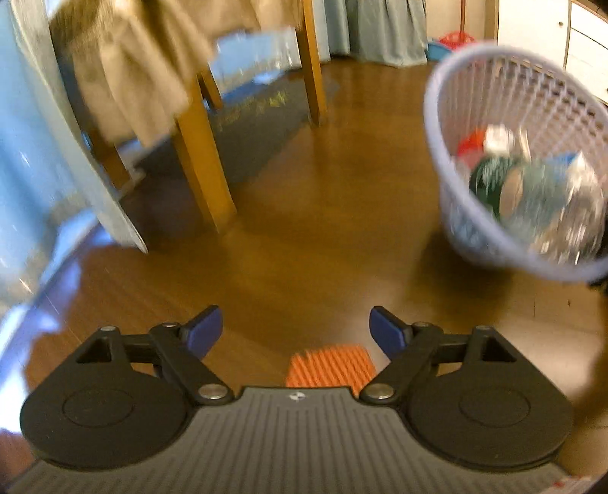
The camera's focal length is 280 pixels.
Query: If you measured straight from pixel (156,343) to pixel (301,92) with a ruler, what would you get, in mm?
Result: Close to 875 mm.
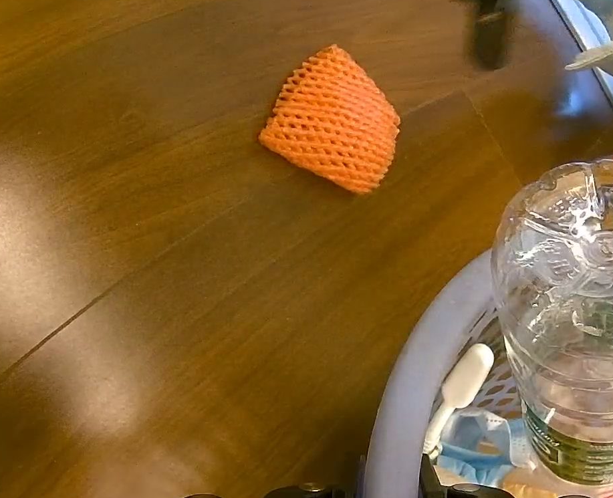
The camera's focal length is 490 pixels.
Query: If you measured straight from pixel (49,317) to pixel (214,314) with a ruler, what would you get, in mm?
Result: Close to 90 mm.
